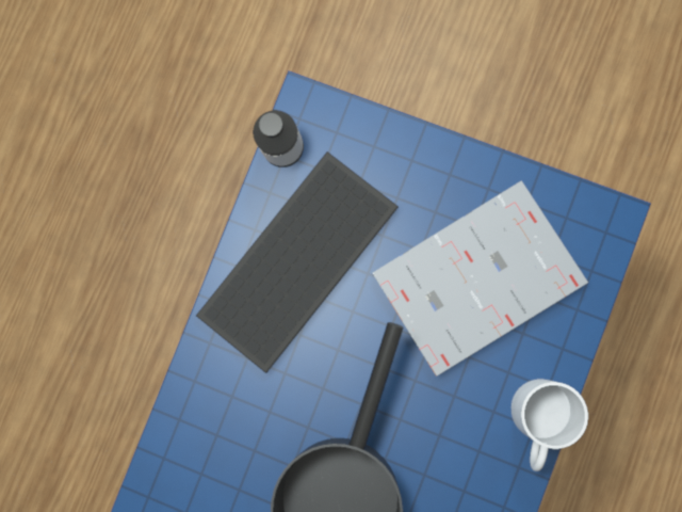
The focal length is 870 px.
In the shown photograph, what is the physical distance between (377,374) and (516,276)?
250 millimetres

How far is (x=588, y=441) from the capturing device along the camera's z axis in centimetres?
197.0

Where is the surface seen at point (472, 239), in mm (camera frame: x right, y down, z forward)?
(183, -23, 1216)

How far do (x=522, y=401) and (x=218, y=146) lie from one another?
3.862 ft

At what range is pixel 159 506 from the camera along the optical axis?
1.224 meters

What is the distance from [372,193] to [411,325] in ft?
0.640

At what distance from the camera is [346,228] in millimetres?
1231

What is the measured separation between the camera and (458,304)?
1209 mm

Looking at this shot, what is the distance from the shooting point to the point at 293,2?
210.6 cm

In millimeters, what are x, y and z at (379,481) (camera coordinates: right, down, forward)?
(54, 312, 1207)

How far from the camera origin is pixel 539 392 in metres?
1.208

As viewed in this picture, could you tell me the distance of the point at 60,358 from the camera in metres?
2.052

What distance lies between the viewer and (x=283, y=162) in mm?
1228

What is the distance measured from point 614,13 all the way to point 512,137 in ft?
1.252

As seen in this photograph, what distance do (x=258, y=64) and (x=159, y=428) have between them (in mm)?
1115

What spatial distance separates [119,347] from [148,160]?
0.450 meters

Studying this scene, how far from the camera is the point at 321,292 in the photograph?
1.227m

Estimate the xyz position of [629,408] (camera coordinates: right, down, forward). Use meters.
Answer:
(0.650, 0.342, 1.972)
